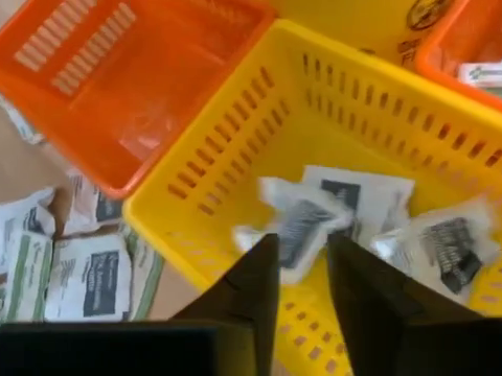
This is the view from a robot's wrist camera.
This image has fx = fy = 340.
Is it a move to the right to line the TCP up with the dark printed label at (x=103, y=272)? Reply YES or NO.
NO.
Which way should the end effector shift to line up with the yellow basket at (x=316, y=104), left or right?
Right.
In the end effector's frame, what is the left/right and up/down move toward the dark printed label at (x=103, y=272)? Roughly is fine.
Left: 11 cm / down: 6 cm.
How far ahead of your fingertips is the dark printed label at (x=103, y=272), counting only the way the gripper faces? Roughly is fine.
7 cm.
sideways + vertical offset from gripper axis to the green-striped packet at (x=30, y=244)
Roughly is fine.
Left: 16 cm / down: 5 cm.
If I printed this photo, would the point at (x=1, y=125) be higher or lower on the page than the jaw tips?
Higher.
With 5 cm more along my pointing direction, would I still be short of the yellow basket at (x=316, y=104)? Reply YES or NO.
YES.
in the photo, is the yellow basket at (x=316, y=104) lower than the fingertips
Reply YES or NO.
NO.
